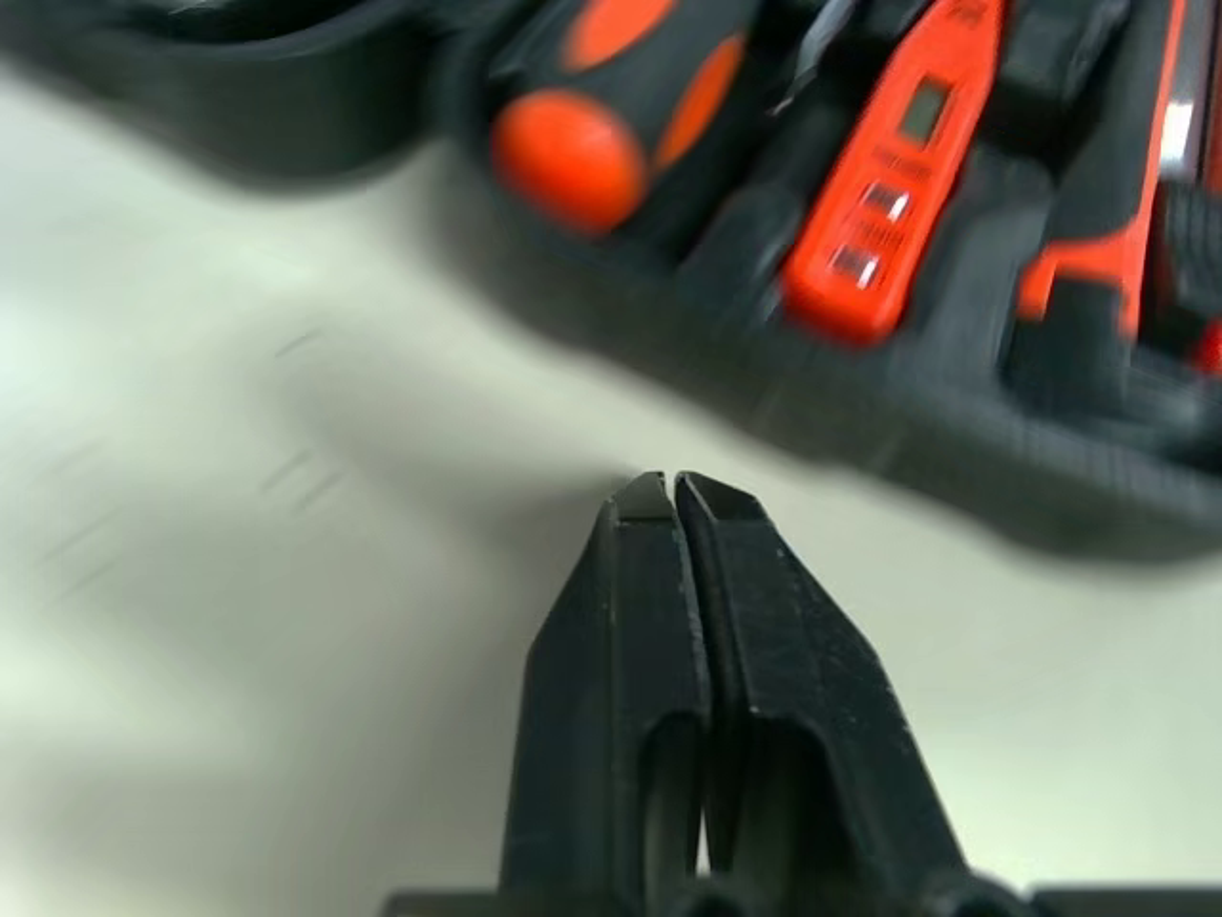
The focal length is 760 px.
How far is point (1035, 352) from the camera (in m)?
0.104
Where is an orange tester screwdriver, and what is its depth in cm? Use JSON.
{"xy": [886, 172], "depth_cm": 11.2}
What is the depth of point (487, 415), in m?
0.114
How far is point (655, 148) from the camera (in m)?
0.109
